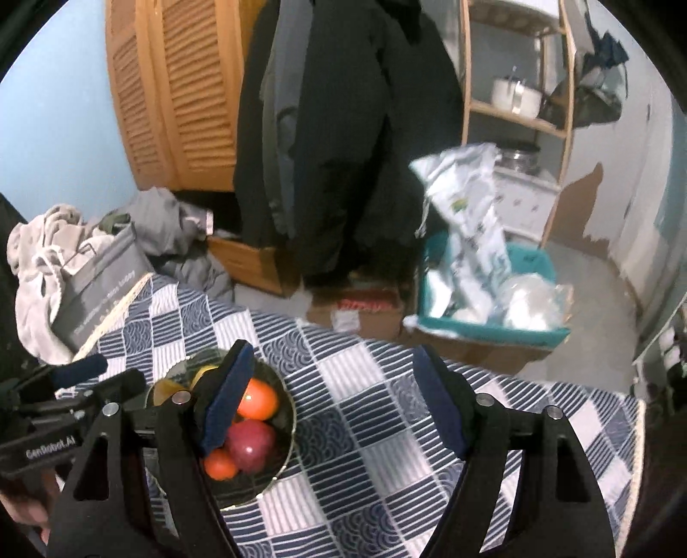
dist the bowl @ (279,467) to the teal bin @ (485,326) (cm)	40.7
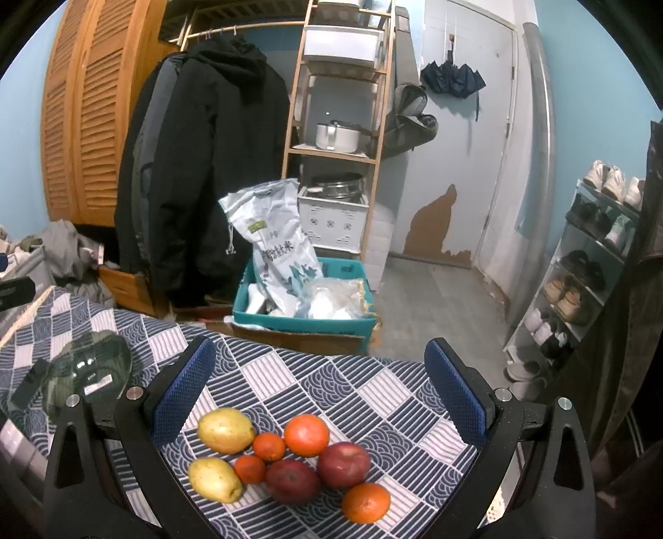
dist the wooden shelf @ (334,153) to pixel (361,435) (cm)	73.4
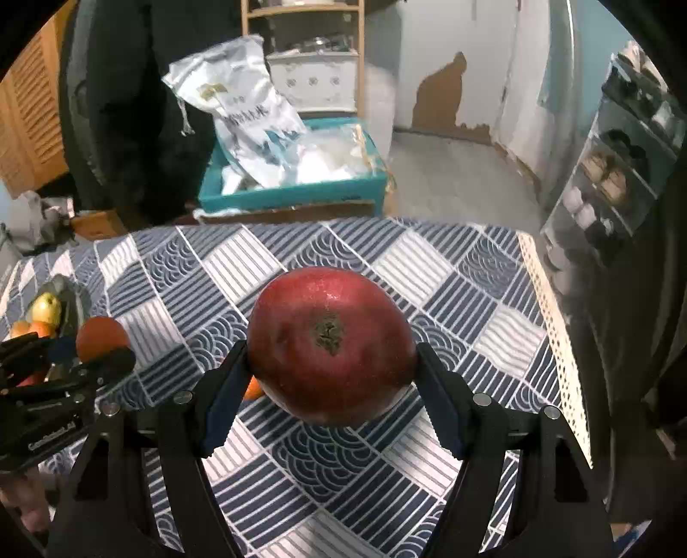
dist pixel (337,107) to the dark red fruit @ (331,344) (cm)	67.7
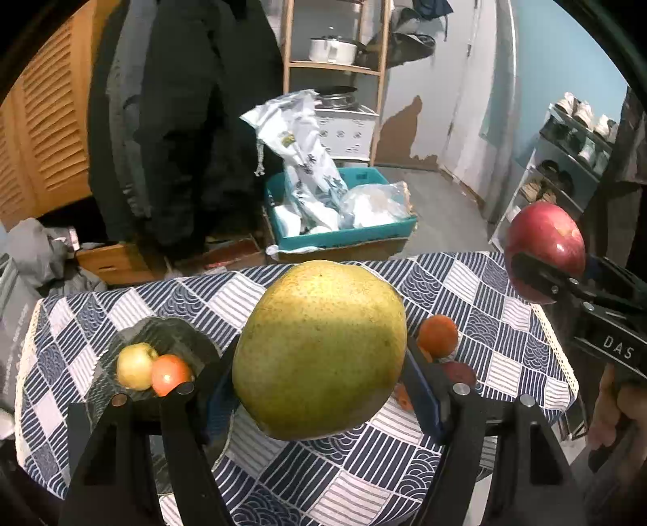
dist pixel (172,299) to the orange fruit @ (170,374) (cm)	15.4
